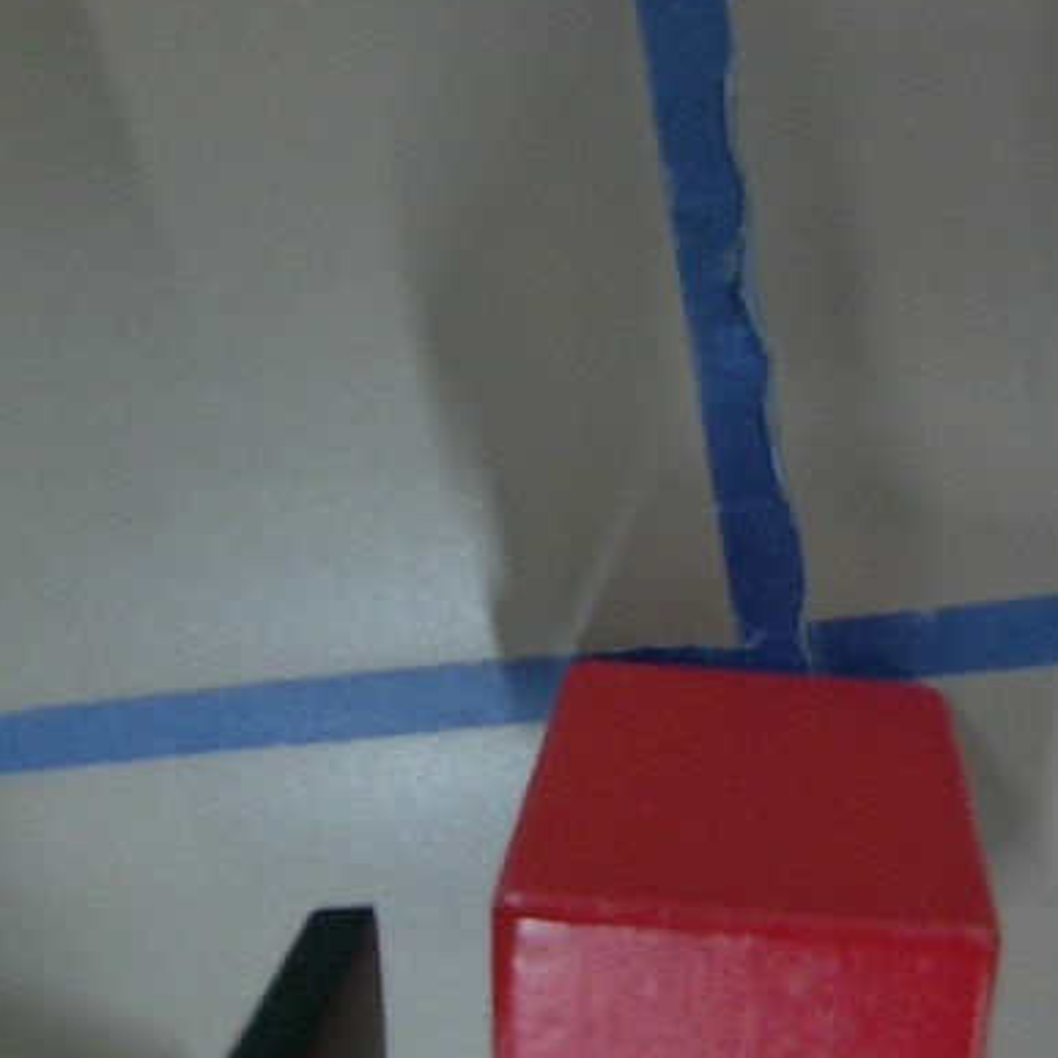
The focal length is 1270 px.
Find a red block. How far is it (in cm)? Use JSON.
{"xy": [746, 933], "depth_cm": 12.2}
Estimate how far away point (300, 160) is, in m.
0.15
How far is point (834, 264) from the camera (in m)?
0.15
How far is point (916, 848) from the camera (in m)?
0.13
